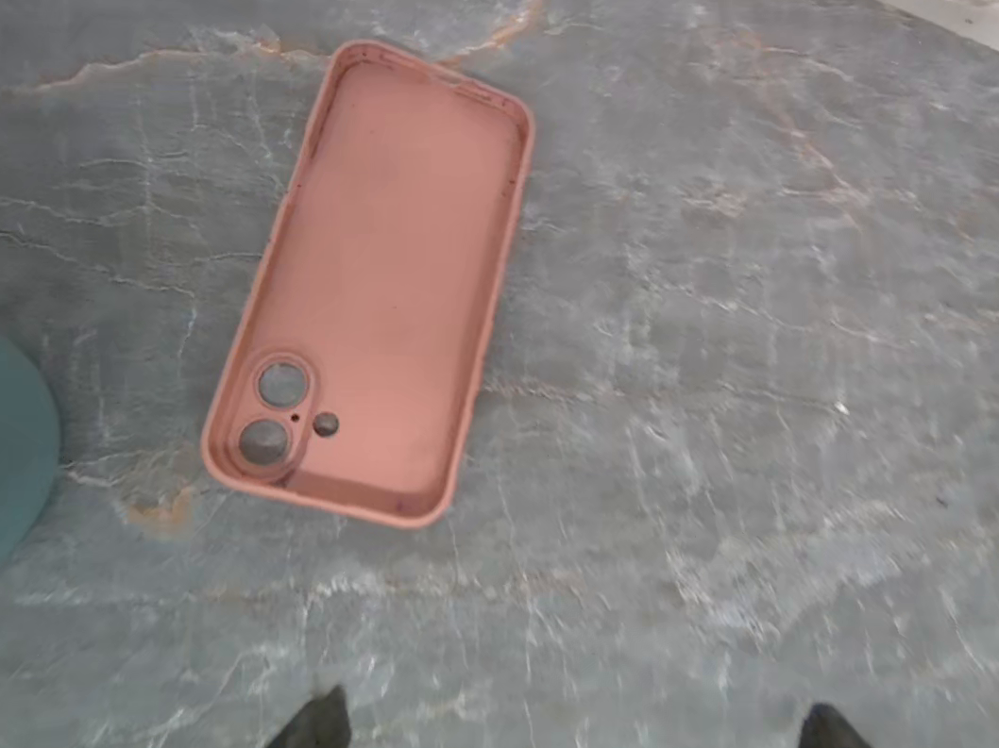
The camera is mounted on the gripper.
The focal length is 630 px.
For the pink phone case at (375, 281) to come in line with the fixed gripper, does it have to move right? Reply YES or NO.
YES

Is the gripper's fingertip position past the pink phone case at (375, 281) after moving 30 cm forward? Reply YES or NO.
YES

